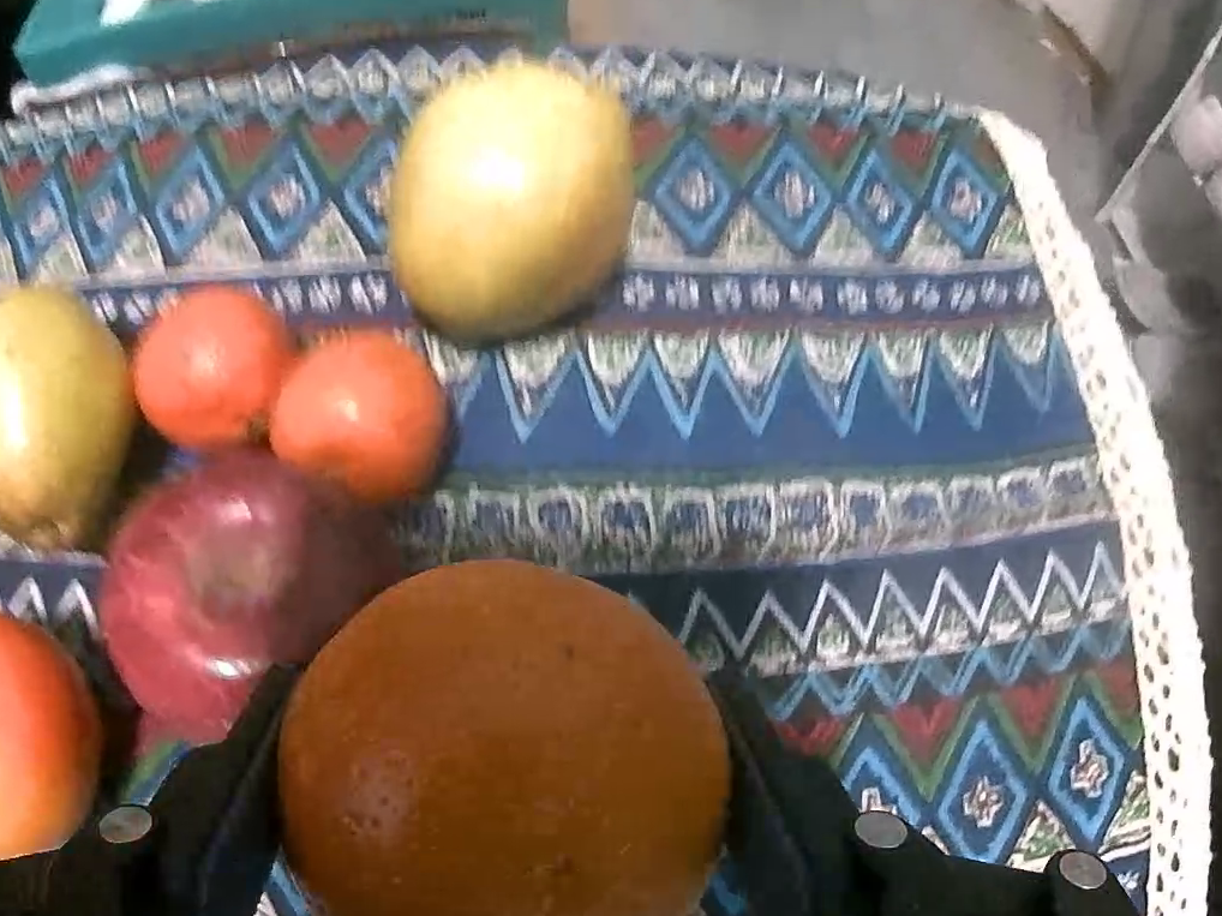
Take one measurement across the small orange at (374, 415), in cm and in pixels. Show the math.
Actual size ≈ 4.3 cm
Edges: (289, 374), (442, 449)
Size in pixels = √((442 − 289)² + (449 − 374)²) = 170 px
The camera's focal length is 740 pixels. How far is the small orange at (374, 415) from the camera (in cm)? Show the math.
Distance from the camera = focal length × actual size ÷ size in pixels = 740 × 4.3 ÷ 170 = 18.7 cm
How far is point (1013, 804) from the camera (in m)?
0.153
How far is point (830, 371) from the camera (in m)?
0.213
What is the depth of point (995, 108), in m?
0.831
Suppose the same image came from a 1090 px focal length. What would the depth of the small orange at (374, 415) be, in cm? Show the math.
Distance from the camera = focal length × actual size ÷ size in pixels = 1090 × 4.3 ÷ 170 = 27.6 cm
